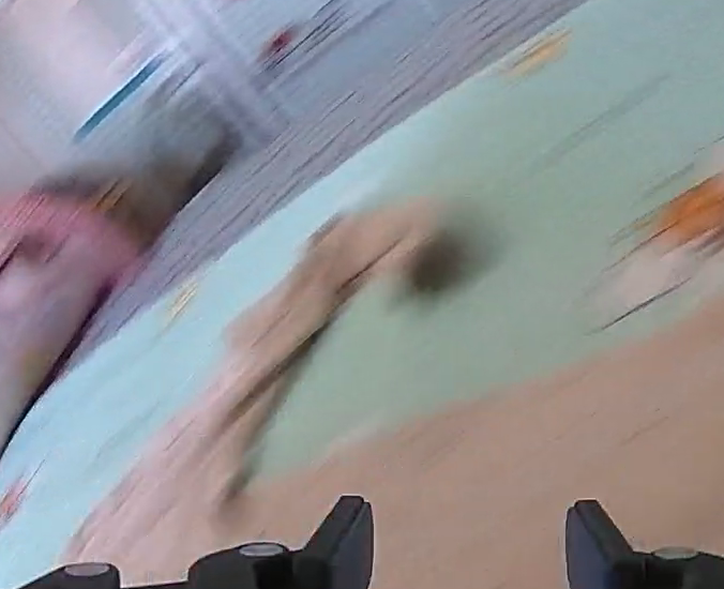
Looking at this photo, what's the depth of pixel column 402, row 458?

approximately 39.7 cm

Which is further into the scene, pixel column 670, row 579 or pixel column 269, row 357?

pixel column 269, row 357

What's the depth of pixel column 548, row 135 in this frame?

approximately 61.7 cm

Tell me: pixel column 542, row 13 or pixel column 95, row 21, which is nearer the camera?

pixel column 542, row 13

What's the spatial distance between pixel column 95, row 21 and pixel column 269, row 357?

approximately 229.6 cm

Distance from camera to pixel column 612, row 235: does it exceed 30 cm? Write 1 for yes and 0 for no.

1

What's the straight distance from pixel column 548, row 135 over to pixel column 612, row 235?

approximately 21.0 cm

